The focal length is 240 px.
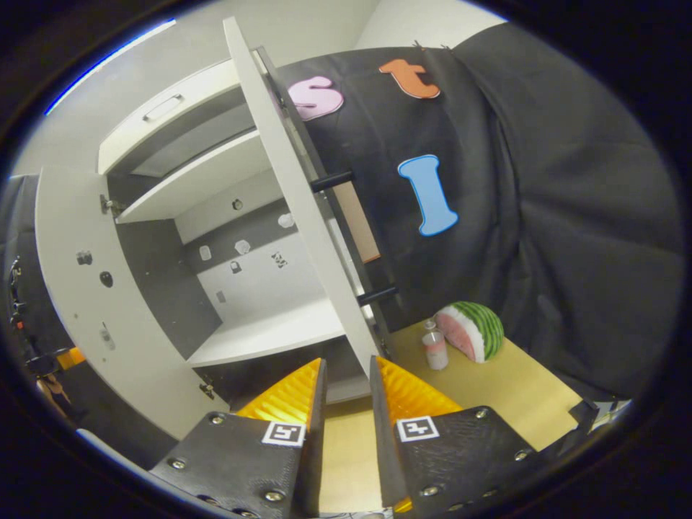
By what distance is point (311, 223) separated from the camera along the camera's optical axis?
0.130 m

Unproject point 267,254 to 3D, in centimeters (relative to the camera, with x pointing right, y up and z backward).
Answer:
(-19.2, 1.4, -54.8)

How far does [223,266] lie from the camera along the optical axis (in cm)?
54.7

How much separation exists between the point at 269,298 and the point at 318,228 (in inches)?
19.45

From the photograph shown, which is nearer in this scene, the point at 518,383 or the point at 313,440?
the point at 313,440

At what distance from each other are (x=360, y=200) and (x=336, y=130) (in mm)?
226

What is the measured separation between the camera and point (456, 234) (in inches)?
23.00

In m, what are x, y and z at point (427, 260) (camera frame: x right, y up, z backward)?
(0.223, -0.002, -0.606)

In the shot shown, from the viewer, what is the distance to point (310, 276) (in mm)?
564

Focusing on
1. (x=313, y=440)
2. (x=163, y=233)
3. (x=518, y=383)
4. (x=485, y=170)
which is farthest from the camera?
(x=485, y=170)

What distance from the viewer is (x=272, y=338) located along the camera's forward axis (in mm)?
416

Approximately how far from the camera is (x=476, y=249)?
0.593m

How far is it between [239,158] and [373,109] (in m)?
0.402

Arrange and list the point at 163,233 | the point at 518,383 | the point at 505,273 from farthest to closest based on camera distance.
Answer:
1. the point at 505,273
2. the point at 163,233
3. the point at 518,383

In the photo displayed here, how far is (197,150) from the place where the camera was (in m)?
0.441

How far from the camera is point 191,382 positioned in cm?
35.0

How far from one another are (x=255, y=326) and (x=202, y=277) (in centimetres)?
22.5

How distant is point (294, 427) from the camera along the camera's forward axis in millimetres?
63

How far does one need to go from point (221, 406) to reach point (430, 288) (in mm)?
659

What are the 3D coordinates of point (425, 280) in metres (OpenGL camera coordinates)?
(0.224, -0.067, -0.623)

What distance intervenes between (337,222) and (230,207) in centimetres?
34.7

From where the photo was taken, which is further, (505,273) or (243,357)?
(505,273)
